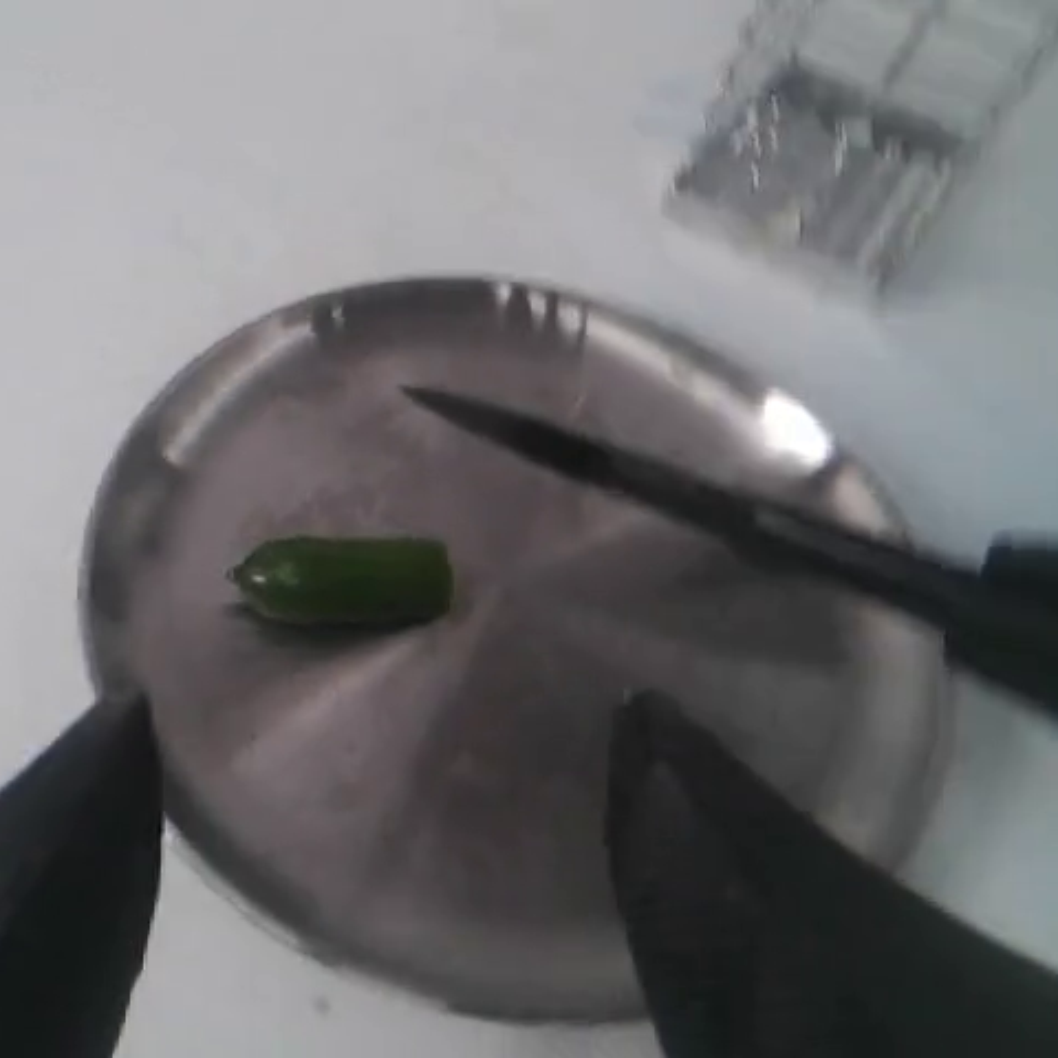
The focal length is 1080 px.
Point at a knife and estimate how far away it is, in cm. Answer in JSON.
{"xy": [664, 497], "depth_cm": 35.7}
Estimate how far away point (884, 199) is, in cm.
47.4
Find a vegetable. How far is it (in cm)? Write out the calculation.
Pixel: (344, 583)
Edge pixels: (232, 580), (452, 580)
Size in pixels = 452 - 232 = 220 px
Real size ≈ 6.4 cm
Distance from the camera = focal length · real size / size in pixels = 1080 · 6.4 / 220 = 31.4 cm
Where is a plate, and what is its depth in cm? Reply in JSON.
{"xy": [336, 862], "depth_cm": 28.0}
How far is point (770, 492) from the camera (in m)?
0.363
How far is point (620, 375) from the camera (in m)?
0.393
